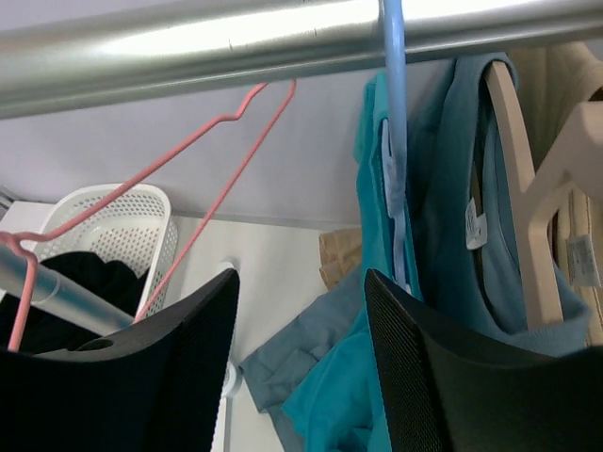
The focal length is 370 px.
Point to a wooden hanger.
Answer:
[513, 188]

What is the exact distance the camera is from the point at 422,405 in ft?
0.246

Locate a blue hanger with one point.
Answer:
(395, 104)

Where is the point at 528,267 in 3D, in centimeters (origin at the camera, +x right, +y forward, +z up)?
(8.8, 14.4, -1.6)

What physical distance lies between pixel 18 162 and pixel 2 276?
24.27 inches

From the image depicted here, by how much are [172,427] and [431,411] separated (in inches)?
2.05

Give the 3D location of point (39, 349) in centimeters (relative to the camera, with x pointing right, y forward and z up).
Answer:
(-36.0, 49.1, -16.4)

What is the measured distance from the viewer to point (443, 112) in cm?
34.4

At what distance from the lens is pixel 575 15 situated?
7.3 cm

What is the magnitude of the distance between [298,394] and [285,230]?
0.272 metres

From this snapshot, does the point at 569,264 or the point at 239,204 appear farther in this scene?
the point at 239,204

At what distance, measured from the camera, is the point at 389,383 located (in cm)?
10.3

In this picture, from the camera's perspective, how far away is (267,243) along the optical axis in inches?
25.45

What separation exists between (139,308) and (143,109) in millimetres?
276

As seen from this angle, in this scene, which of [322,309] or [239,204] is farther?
[239,204]

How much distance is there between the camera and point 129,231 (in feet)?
2.290

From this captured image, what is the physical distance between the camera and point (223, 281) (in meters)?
0.123

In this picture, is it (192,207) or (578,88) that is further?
(192,207)

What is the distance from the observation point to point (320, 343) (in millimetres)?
535
